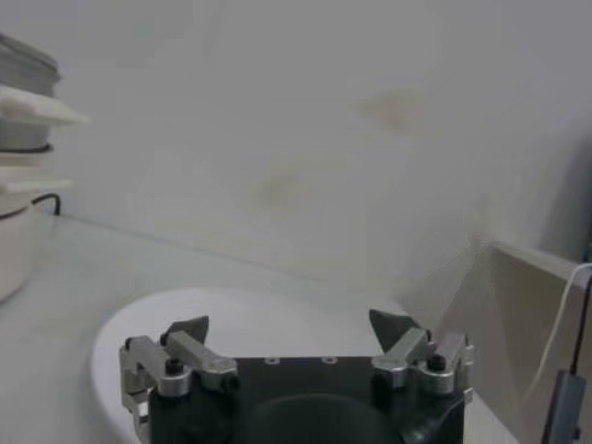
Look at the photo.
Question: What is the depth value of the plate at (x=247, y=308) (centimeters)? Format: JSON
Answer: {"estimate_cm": 47.5}

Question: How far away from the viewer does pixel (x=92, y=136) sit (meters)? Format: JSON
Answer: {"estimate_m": 0.653}

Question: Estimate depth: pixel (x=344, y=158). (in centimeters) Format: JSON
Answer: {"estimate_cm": 69.5}

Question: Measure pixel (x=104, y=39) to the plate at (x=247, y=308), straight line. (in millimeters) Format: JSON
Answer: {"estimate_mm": 506}

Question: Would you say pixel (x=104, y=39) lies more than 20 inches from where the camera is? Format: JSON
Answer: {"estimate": true}

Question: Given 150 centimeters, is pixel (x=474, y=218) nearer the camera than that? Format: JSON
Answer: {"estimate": true}

